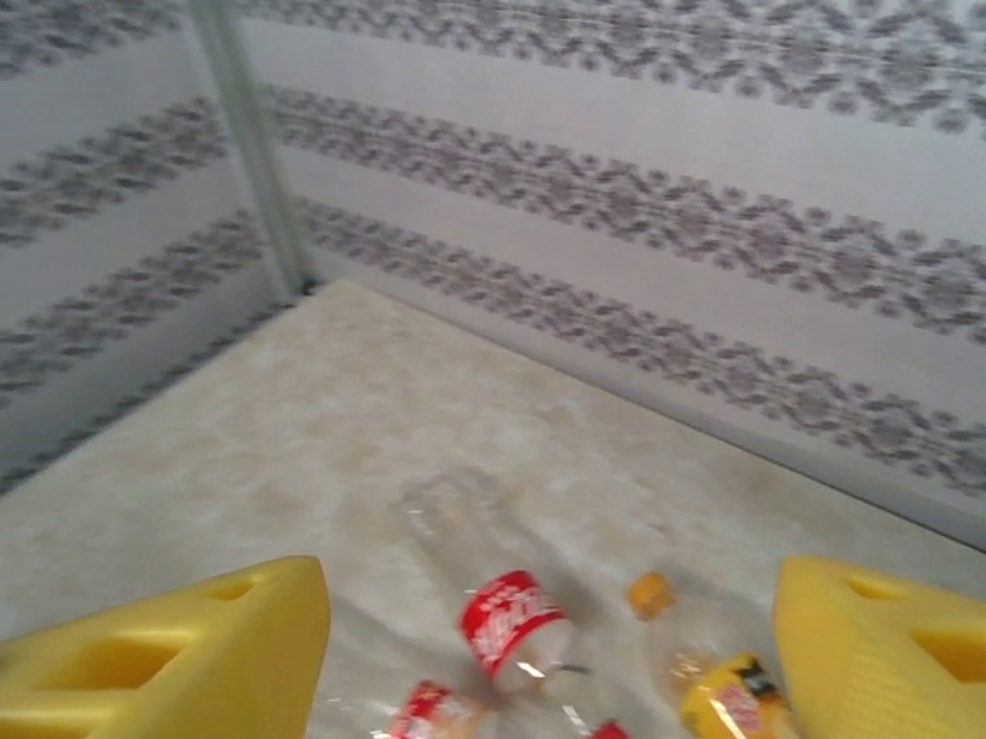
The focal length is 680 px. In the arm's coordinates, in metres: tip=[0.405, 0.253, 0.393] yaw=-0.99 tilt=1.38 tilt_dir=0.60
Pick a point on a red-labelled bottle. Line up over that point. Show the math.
Red-labelled bottle: pixel (511, 621)
Spot straight below the gripper: below the image
Error right in the image ≈ -0.040 m
Error up in the image ≈ 0.176 m
Image right, in the arm's axes = (cos(yaw), sin(yaw)) = (cos(-0.99), sin(-0.99)) = (0.549, -0.836)
Image up, in the arm's axes = (-sin(yaw), cos(yaw)) = (0.836, 0.549)
Move = error right × image right + error up × image up = -0.040 × (0.549, -0.836) + 0.176 × (0.836, 0.549) = (0.125, 0.130) m
New position = tip + move = (0.405, 0.253) + (0.125, 0.130) = (0.530, 0.383) m
Length of the move = √(0.125² + 0.130²) = 0.180 m
Lined up before the move (within 0.02 m)? 0.180 ≥ 0.02, so no
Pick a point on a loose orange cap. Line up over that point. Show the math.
Loose orange cap: pixel (647, 594)
Spot straight below the gripper: below the image
Error right in the image ≈ 0.048 m
Error up in the image ≈ 0.203 m
Image right, in the arm's axes = (cos(yaw), sin(yaw)) = (cos(-0.99), sin(-0.99)) = (0.549, -0.836)
Image up, in the arm's axes = (-sin(yaw), cos(yaw)) = (0.836, 0.549)
Move = error right × image right + error up × image up = 0.048 × (0.549, -0.836) + 0.203 × (0.836, 0.549) = (0.196, 0.071) m
New position = tip + move = (0.405, 0.253) + (0.196, 0.071) = (0.601, 0.324) m
Length of the move = √(0.196² + 0.071²) = 0.208 m
Lined up before the move (within 0.02 m)? 0.208 ≥ 0.02, so no
